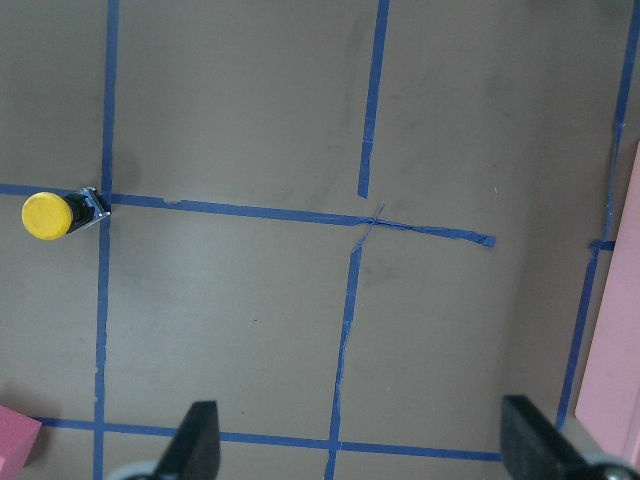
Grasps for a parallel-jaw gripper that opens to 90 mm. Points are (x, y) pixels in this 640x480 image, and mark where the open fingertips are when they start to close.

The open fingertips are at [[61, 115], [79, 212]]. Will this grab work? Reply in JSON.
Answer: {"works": false, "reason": "finger_hits_object"}

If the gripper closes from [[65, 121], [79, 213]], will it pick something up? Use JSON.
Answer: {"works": false, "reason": "finger_hits_object"}

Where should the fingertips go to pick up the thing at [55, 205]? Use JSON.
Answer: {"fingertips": [[55, 179], [73, 245]]}

